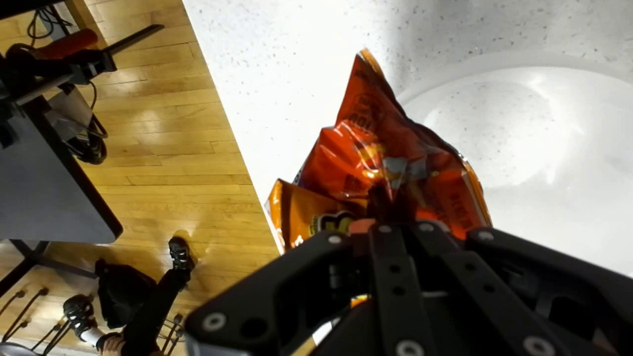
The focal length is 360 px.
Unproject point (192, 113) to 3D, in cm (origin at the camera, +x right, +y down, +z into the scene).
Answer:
(-52.1, -26.8, 149.7)

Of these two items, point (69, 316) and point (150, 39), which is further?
point (69, 316)

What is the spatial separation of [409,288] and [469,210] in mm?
69

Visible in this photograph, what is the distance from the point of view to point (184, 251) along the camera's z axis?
2.019m

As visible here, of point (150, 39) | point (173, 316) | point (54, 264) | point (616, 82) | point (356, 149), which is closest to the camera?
point (356, 149)

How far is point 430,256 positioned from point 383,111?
71mm

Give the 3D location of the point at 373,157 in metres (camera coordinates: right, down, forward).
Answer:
(0.022, -0.008, 0.148)

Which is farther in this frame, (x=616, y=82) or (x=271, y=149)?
(x=271, y=149)

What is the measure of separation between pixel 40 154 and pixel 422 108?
0.384 metres

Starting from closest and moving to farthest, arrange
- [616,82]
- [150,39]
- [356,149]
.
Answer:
[356,149] → [616,82] → [150,39]

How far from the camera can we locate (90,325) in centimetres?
160.5

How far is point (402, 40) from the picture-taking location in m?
0.267

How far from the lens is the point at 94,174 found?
186.4 cm

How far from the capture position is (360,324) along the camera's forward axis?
87 mm

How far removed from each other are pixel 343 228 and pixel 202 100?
1.414 m

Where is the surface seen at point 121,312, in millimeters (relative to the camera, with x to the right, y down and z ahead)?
(-1119, 759, 2056)

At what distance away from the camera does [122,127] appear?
164.3cm

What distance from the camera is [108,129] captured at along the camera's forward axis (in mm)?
1671

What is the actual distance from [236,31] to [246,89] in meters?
0.049

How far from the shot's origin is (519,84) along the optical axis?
0.263m

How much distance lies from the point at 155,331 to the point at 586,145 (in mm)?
1961

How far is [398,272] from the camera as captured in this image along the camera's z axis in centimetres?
9.7

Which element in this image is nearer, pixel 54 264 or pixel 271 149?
pixel 271 149
